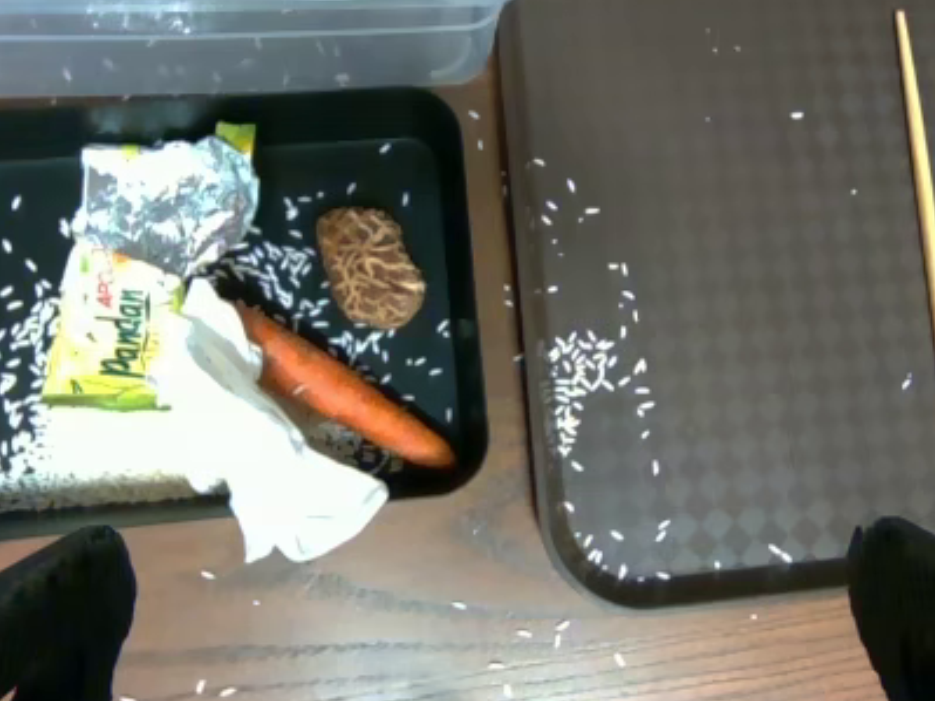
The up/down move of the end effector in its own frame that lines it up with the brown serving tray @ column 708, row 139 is 3.3 cm down.
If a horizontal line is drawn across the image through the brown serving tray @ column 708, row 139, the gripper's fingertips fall below it.
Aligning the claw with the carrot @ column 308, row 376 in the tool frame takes 8.2 cm left and 11.1 cm down.
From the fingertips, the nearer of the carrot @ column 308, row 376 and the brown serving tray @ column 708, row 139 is the carrot.
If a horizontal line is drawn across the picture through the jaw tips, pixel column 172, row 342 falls above it.
